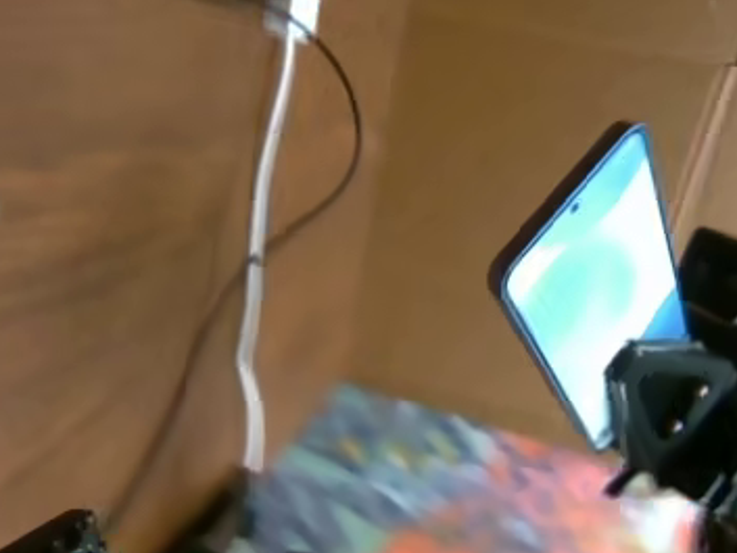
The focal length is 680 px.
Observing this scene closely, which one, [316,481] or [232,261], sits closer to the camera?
[232,261]

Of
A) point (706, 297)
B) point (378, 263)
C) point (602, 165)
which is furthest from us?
point (378, 263)

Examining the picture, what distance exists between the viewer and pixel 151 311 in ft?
1.634

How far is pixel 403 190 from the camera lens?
1.020 metres

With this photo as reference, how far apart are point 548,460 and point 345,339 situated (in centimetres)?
38.3

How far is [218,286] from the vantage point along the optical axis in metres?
0.589

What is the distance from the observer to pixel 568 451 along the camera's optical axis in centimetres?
106.2

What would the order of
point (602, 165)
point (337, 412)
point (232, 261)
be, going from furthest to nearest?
point (337, 412), point (232, 261), point (602, 165)

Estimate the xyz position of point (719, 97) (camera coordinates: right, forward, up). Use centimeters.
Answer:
(46.2, 88.6, 23.6)

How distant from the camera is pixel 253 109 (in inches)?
22.76

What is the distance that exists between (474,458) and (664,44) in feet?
2.229

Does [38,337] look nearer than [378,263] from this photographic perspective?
Yes

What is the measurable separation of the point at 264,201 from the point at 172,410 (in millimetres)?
207

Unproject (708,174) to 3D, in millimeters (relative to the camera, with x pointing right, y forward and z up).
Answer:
(463, 912, 139)

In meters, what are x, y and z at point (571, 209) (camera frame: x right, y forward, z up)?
(0.066, 0.220, 0.022)

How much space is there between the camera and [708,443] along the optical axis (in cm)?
32.6

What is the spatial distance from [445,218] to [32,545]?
3.149 feet

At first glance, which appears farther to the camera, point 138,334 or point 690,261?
point 138,334

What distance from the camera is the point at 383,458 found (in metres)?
1.162

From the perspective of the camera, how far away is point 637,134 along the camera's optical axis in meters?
0.225

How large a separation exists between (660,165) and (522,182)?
0.187 m

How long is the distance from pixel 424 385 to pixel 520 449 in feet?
0.620

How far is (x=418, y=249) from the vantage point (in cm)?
103.8
